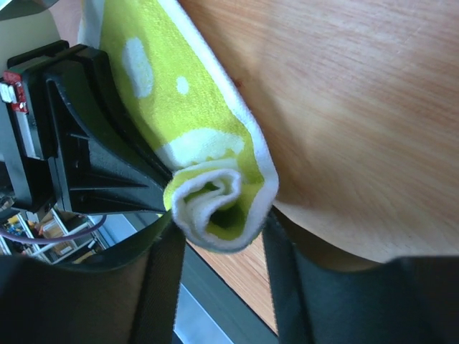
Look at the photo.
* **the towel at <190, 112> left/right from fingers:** 2 cm to the left
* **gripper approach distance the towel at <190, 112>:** 4 cm
